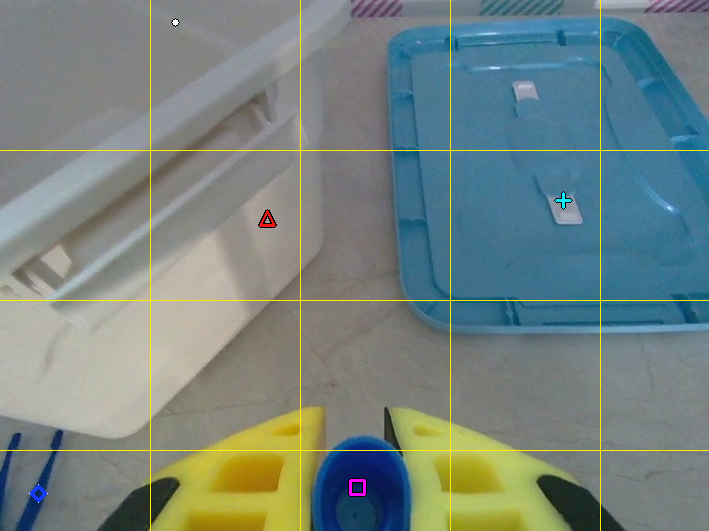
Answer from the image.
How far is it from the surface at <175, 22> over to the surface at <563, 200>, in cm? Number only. 28.9
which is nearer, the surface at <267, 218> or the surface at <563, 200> surface at <267, 218>
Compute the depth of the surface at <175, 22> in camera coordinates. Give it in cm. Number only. 27.0
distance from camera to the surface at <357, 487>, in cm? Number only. 7.2
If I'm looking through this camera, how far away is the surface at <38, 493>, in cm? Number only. 23.4
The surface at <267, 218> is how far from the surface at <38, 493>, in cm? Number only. 19.6
